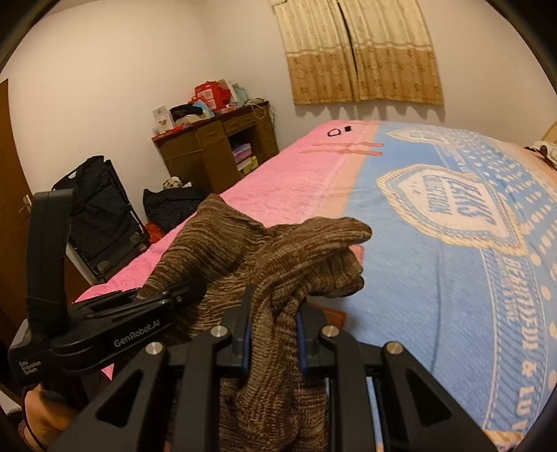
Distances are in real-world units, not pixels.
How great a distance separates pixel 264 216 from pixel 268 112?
6.955 feet

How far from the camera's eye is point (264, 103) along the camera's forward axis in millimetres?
1944

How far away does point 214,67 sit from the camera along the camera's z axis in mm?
1829

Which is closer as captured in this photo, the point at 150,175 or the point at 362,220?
the point at 362,220

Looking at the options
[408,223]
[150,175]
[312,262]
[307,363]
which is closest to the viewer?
[307,363]

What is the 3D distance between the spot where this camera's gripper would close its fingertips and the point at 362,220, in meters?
0.248

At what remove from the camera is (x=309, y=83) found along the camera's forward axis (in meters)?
1.667

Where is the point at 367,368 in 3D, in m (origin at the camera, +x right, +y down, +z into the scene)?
(0.035, 0.048, 0.062)

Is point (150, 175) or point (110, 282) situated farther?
point (150, 175)

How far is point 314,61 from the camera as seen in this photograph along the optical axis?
1.482 meters

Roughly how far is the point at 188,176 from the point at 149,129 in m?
0.599

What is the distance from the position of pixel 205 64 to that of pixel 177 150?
1266mm

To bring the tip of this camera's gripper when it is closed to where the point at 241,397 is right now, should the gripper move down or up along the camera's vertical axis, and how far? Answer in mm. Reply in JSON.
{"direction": "down", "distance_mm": 31}

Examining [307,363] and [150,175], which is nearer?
[307,363]

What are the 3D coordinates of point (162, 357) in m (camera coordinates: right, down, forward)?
(-0.040, 0.044, 0.061)

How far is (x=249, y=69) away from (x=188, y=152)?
132.8 cm

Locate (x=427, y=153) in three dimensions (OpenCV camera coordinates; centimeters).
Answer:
(49.8, -27.2, 50.7)

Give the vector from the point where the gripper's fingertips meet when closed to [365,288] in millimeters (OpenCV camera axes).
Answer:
(107, 23, 97)

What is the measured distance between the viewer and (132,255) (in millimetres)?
1346

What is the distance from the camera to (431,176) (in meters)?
0.385

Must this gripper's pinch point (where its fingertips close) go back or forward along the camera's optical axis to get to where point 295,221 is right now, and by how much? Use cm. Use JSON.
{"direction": "forward", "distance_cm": 22.6}

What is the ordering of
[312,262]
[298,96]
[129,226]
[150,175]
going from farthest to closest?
[298,96]
[150,175]
[129,226]
[312,262]

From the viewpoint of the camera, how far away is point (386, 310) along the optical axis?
19.6cm

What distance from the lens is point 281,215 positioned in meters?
0.375

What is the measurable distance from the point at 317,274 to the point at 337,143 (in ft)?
2.353

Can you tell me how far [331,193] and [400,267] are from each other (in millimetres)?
215

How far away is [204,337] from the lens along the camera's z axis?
0.073 m
